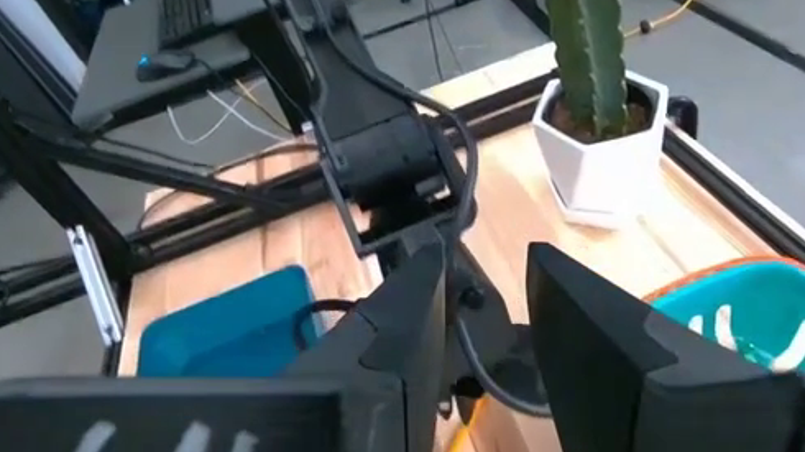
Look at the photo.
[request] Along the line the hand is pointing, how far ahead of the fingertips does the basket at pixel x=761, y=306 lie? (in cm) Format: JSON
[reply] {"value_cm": 29}
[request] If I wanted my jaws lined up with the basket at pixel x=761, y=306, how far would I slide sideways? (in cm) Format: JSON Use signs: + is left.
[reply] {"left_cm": -27}
